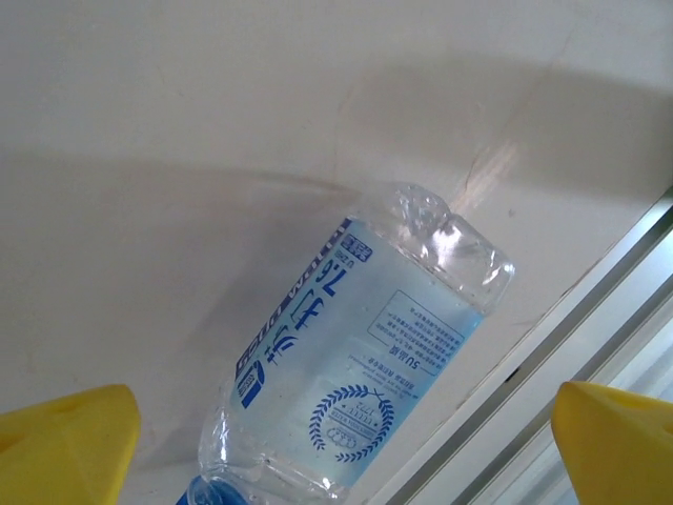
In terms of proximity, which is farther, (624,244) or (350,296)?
(624,244)

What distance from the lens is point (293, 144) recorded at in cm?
17.1

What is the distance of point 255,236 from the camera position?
0.175 metres

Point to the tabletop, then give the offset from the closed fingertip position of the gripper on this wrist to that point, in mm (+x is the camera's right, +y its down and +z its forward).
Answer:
[210,106], offset (-52, -92, 69)

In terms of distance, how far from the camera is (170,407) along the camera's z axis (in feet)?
0.596

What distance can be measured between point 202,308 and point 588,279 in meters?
0.188

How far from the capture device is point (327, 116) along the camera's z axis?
0.562 feet

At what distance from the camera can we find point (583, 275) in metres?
0.207

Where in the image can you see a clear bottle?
(364,363)

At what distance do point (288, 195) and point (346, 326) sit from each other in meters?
0.069

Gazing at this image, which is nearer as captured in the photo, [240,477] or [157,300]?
[240,477]

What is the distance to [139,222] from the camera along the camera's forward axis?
0.166m

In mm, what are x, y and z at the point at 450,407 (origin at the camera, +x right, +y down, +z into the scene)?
(57, 78, 208)

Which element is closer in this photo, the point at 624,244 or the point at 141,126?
the point at 141,126

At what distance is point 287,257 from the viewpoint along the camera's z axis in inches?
7.04

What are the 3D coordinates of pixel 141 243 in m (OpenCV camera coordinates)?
(-0.080, -0.003, 0.167)

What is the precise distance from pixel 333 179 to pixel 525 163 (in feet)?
0.296

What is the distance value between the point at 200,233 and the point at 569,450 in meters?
0.144

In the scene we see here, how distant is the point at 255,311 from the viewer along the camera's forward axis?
0.181 m
